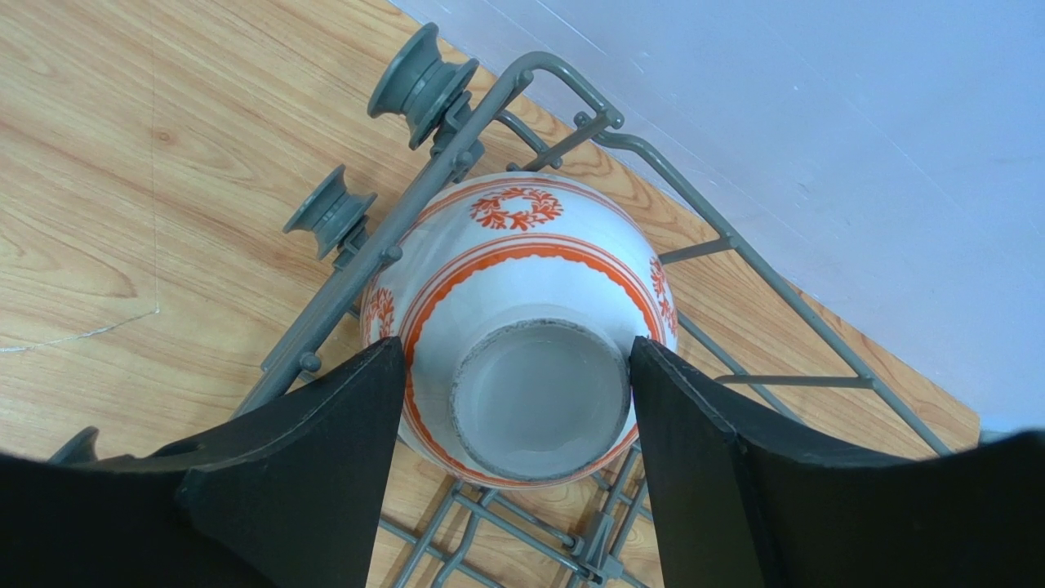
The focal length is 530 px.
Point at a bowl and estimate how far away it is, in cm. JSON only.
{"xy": [520, 295], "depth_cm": 13.6}
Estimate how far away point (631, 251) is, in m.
0.15
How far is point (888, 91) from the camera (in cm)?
17.6
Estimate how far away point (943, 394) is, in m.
0.38
